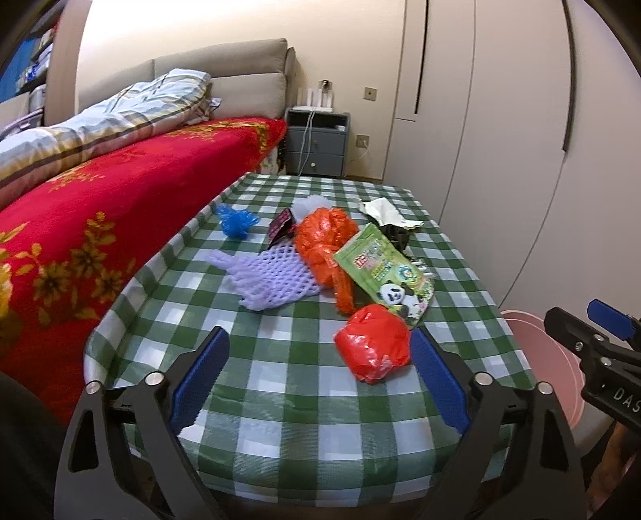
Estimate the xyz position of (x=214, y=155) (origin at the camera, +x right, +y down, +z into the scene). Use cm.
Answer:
(-23.6, -23.4, 47.2)

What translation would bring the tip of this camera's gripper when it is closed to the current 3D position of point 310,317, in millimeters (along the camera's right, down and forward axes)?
(-11, 26, 126)

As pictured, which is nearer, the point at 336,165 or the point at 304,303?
the point at 304,303

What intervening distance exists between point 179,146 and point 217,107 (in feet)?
2.892

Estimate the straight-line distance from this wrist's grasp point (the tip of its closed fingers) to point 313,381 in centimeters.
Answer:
9.4

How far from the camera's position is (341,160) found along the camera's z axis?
1.258m

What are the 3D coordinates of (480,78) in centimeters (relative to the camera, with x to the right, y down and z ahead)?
(49.7, -56.8, 48.2)

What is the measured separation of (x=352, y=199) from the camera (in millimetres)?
562

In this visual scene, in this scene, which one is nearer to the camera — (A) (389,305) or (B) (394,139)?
(A) (389,305)

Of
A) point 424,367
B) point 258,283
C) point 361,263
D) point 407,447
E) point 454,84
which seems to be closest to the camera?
point 424,367

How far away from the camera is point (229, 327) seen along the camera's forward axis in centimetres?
23.2

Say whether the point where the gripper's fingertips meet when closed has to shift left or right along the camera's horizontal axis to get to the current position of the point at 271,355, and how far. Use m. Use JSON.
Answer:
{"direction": "left", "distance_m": 0.045}

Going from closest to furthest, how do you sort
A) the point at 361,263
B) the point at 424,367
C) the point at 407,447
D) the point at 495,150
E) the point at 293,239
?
the point at 424,367 → the point at 407,447 → the point at 361,263 → the point at 293,239 → the point at 495,150

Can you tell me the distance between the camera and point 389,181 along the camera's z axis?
148.8cm

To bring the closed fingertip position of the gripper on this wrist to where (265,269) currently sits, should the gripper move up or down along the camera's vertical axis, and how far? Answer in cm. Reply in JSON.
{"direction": "up", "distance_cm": 2.5}

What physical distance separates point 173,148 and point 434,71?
1.065 m

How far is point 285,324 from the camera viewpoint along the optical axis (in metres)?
0.245

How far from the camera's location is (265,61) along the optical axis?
100.9 cm

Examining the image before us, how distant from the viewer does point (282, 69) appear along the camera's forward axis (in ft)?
3.535

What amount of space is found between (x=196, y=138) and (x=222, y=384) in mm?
627

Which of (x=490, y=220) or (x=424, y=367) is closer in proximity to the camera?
(x=424, y=367)

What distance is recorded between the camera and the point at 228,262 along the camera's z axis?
9.38 inches

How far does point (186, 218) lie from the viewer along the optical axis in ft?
1.172

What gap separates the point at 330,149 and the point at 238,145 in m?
0.720

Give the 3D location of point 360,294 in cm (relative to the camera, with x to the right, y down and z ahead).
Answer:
(4.7, 4.1, 29.2)

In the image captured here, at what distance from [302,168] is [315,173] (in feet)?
0.245

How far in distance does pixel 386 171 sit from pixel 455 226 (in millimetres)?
967
